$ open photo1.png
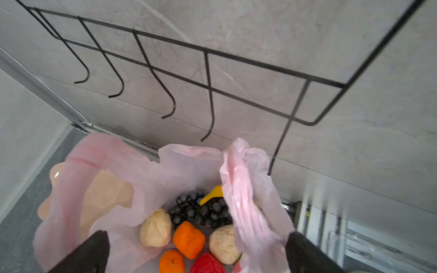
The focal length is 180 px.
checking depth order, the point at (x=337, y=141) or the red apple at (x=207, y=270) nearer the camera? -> the point at (x=337, y=141)
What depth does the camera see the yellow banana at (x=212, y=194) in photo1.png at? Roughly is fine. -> 16 inches
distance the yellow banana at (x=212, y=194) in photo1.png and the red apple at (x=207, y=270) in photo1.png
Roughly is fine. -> 5 inches
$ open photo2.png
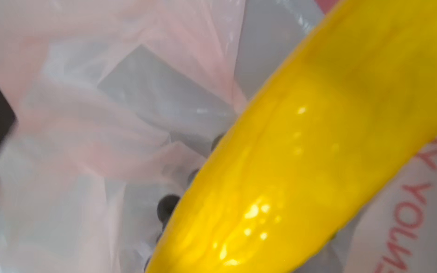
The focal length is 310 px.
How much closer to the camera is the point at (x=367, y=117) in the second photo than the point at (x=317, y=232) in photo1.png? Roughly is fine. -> 14 inches
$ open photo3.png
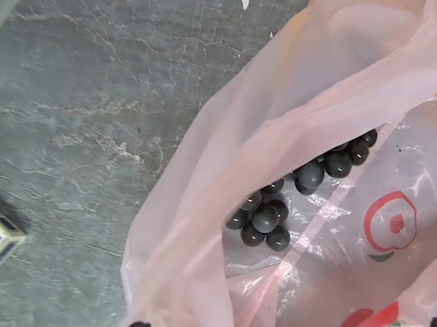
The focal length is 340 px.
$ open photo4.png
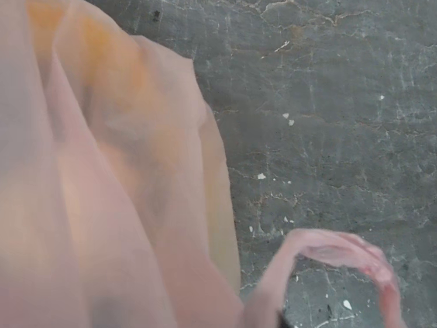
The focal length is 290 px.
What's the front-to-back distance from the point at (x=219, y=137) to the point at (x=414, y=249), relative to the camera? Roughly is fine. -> 3 inches
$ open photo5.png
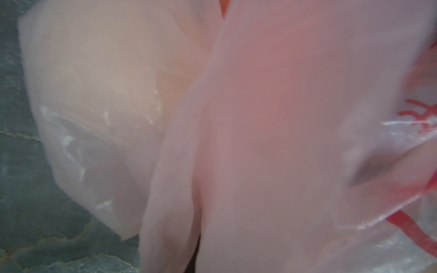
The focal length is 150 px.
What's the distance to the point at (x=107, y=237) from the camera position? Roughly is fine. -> 4 inches
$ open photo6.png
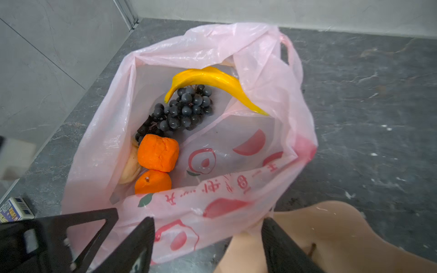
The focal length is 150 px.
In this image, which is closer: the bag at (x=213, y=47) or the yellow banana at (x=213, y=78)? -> the bag
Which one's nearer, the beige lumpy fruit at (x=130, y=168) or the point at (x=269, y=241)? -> the point at (x=269, y=241)
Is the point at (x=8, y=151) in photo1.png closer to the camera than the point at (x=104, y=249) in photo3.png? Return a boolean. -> false
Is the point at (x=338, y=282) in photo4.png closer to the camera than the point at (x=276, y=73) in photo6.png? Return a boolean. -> false
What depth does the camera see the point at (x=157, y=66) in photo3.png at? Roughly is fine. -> 11 inches
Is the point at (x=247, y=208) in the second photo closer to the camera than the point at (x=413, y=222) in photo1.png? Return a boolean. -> true
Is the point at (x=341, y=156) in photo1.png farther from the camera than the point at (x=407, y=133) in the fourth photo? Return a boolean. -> false
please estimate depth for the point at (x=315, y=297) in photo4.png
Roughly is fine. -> 10 inches
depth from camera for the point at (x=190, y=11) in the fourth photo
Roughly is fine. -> 9 inches
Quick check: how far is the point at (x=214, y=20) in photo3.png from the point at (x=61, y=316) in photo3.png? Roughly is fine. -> 9 inches
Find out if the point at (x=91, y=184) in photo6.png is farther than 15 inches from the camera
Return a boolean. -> false
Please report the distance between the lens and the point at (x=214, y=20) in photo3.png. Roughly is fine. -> 11 inches
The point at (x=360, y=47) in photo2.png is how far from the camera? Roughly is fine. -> 2 inches
